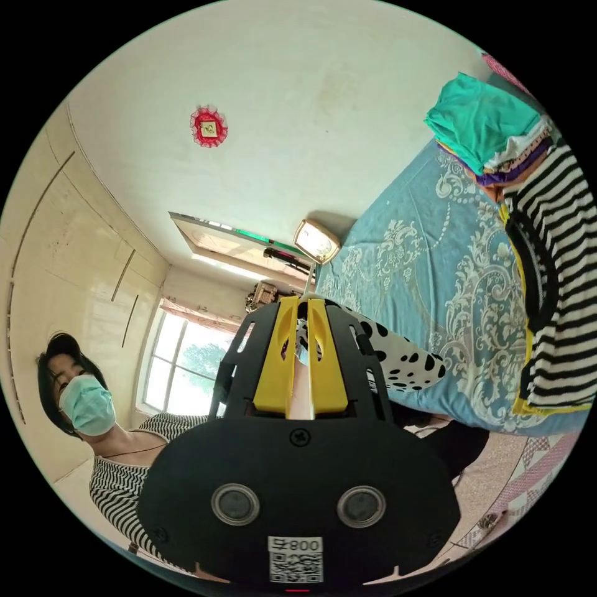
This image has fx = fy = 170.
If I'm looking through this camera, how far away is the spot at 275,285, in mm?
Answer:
The spot at 275,285 sits about 3603 millimetres away.
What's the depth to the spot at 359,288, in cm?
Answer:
Close to 104.3 centimetres.
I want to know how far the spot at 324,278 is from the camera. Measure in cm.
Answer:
177.2 centimetres from the camera.
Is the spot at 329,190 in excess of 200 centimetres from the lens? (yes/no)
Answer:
no
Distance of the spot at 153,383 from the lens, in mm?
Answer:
Maybe 3659 millimetres.
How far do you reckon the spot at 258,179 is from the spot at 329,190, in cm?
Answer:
Straight line: 57.6 centimetres.
